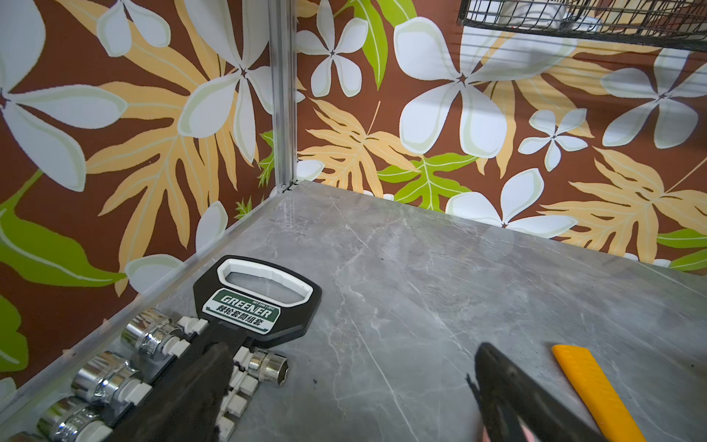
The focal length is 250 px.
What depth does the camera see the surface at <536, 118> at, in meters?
0.407 metres
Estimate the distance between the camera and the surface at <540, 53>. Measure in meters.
0.370 metres
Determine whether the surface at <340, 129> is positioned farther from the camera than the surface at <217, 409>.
yes
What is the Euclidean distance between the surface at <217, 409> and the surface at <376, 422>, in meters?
0.154 metres
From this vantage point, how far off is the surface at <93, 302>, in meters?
0.262 metres
